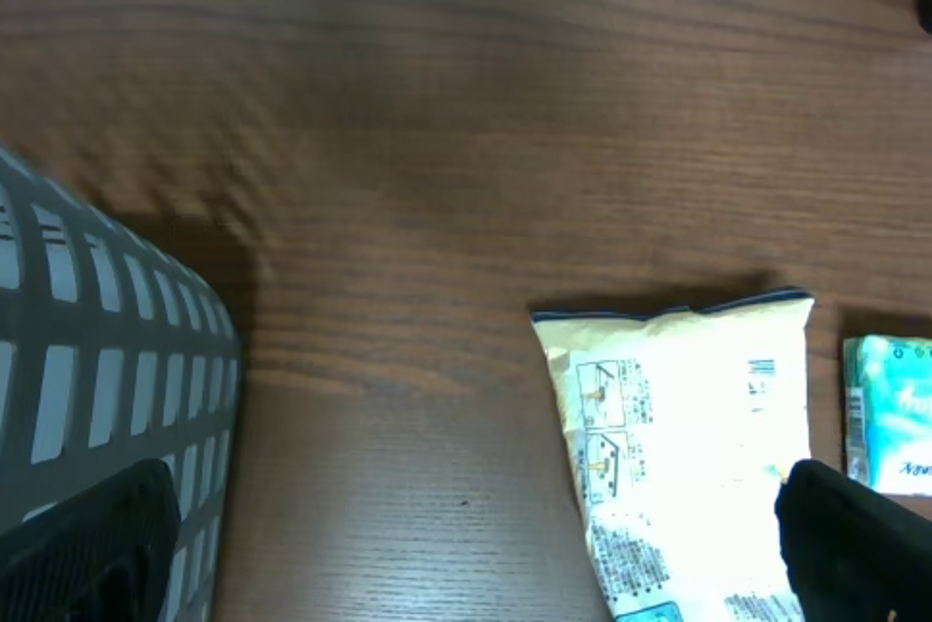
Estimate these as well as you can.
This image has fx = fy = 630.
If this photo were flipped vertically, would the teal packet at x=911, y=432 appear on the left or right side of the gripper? right
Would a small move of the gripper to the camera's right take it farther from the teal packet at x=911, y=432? no
